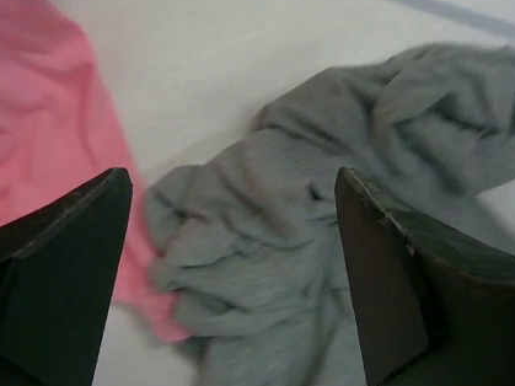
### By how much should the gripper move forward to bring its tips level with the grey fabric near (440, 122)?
0.175m.

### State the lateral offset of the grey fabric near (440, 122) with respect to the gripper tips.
Right 0.167m.

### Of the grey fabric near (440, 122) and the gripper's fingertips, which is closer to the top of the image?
The grey fabric near (440, 122).

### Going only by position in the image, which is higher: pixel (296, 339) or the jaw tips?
The jaw tips.

